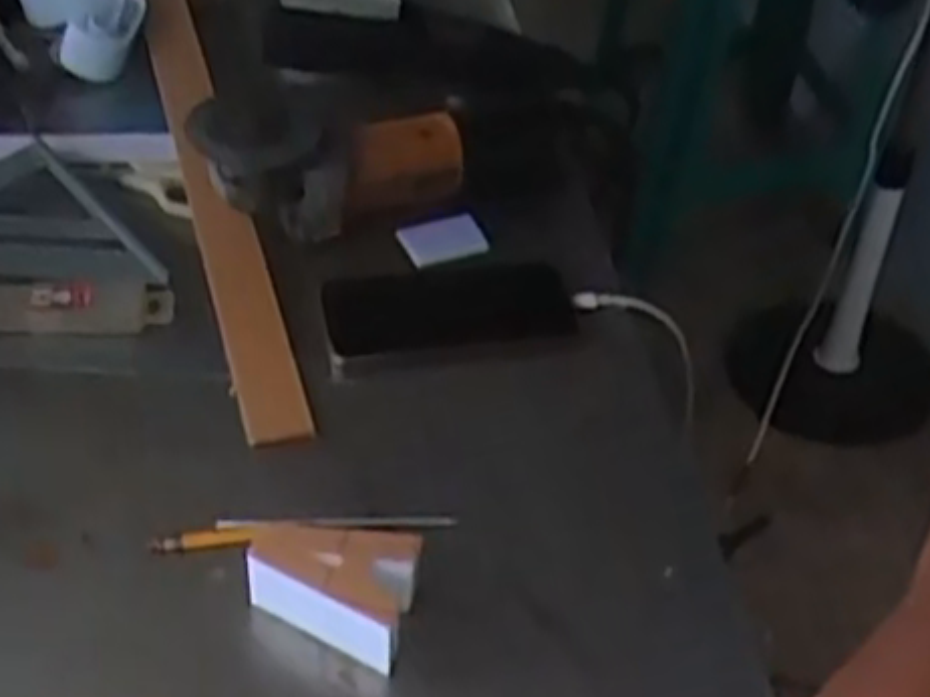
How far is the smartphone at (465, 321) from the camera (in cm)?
91.7
